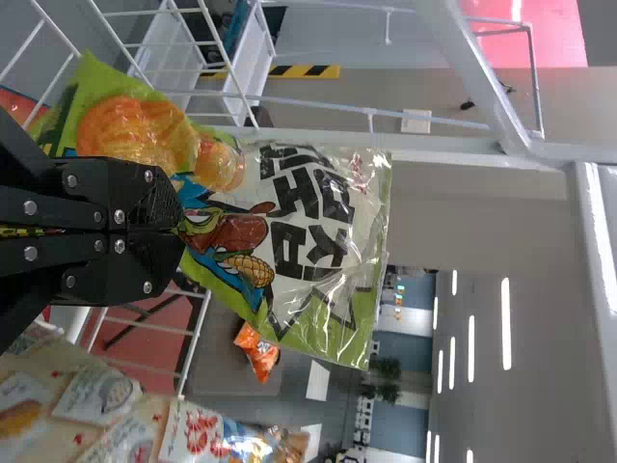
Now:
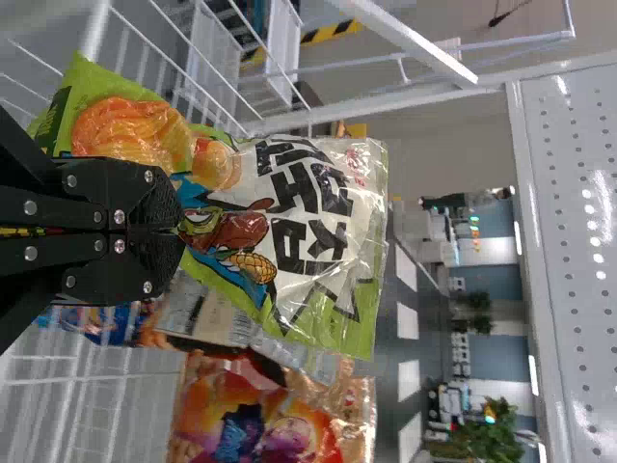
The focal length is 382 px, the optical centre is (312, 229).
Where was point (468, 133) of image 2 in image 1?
[422, 206]
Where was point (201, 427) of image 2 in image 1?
out of view
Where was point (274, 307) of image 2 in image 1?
moved
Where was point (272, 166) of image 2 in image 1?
moved
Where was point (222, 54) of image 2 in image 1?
[180, 61]
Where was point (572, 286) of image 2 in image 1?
out of view
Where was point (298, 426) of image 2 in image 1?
out of view
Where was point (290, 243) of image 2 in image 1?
moved
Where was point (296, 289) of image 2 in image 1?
moved
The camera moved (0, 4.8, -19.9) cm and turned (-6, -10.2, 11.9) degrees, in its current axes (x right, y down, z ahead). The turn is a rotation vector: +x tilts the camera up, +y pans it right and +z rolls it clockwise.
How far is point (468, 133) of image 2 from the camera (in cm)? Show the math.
Same point in image 1: (422, 206)
Lens distortion: small
With the camera's turn undone = (422, 206) rotated by (6, 10.2, -11.9) degrees = (490, 131)
Disparity in x = 490 - 468 = 22 px
Pixels from centre = 490 - 312 = 178 px
Depth = (focal length × move right - pixels from centre × move ahead) / disparity = (382 × 0 - 178 × (-19.9)) / 22 = (0 - (-3542.2)) / 22 = 3542.2 / 22 = 161.0 cm
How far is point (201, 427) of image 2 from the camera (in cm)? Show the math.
Same point in image 1: out of view, so can't triangulate
Estimated depth ≈ 34.9 cm
